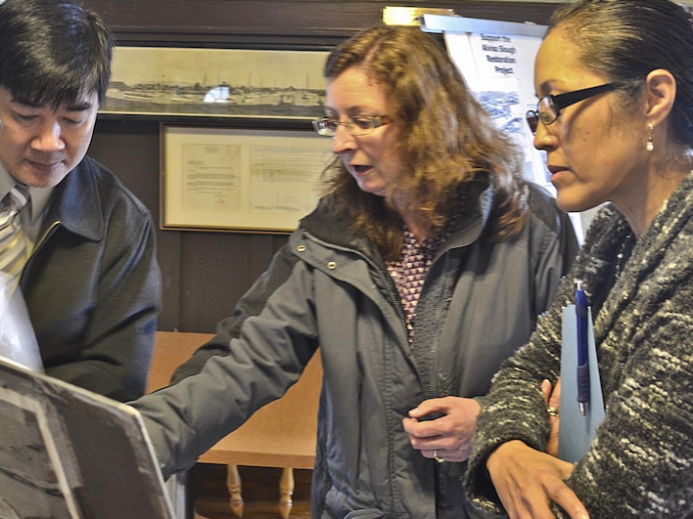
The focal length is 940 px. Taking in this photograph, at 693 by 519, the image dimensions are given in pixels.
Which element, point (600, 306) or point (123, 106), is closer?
point (600, 306)

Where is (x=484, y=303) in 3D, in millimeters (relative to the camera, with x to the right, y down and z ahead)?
(206, 65, 1431)

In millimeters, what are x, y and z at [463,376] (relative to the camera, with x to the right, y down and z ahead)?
(174, 175, 1429)

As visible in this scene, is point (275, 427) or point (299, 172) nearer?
point (275, 427)

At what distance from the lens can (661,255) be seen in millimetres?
1000

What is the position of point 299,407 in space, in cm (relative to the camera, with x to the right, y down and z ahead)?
(-13, 40, 258)

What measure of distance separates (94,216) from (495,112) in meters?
1.36

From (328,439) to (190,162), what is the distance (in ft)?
5.72

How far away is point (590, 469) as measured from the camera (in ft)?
2.99

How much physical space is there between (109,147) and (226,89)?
0.45 meters

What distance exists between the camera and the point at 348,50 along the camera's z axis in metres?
1.54

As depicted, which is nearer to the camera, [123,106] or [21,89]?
[21,89]

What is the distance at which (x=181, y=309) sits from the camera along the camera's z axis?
125 inches

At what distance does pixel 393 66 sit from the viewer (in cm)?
152

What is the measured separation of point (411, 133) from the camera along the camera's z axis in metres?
1.50

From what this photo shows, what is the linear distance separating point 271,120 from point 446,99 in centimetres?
156

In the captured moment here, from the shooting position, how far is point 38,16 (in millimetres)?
1330

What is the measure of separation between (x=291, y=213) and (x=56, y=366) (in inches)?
67.7

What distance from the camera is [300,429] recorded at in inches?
94.4

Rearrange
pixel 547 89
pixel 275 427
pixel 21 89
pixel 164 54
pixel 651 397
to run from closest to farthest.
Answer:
pixel 651 397 → pixel 547 89 → pixel 21 89 → pixel 275 427 → pixel 164 54

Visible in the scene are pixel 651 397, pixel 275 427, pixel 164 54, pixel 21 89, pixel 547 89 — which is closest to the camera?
pixel 651 397

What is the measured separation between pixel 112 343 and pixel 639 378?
0.81 metres

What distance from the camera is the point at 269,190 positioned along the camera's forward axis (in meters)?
3.09
